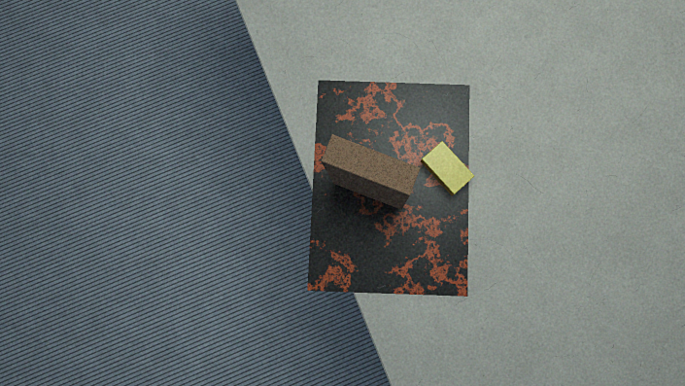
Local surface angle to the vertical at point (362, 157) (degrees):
90
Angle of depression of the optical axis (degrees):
81
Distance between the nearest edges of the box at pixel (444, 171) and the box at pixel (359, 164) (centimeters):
3.6
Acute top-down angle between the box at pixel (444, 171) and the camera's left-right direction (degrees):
49
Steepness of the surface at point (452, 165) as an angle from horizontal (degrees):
0
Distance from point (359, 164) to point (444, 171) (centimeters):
16.5
